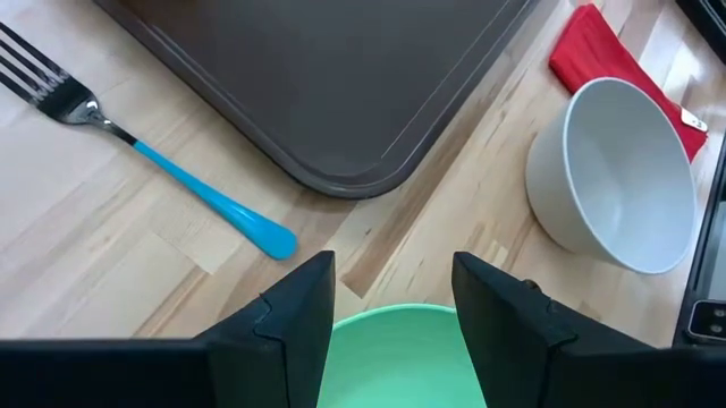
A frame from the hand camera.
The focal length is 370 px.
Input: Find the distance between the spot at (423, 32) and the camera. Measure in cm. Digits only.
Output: 32.8
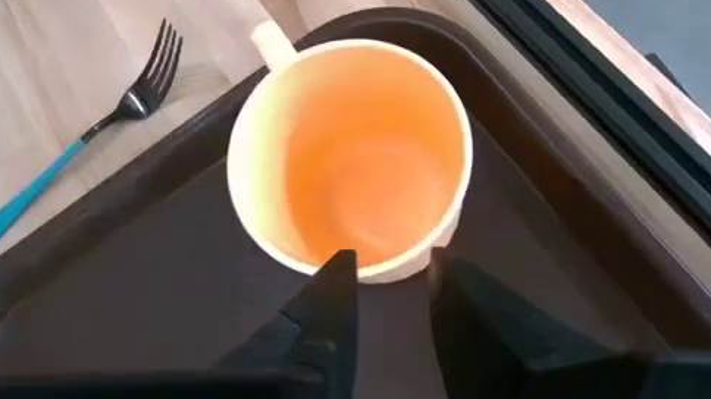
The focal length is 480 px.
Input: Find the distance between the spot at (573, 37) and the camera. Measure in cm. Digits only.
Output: 24.2
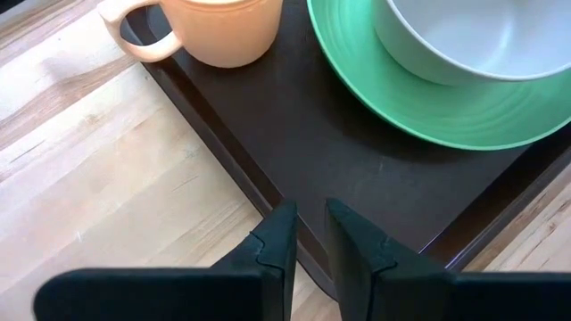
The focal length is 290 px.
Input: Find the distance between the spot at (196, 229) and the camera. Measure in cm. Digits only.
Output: 22.4
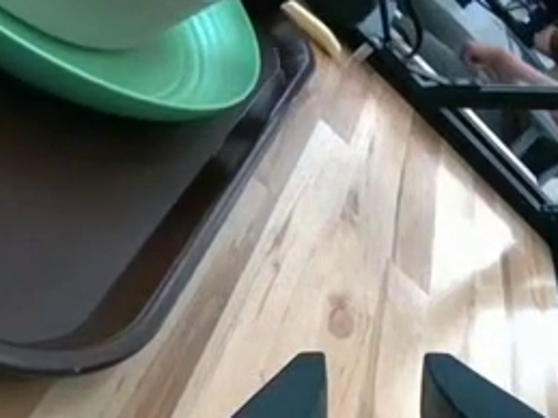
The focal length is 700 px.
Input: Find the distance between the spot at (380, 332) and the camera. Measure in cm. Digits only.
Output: 42.3
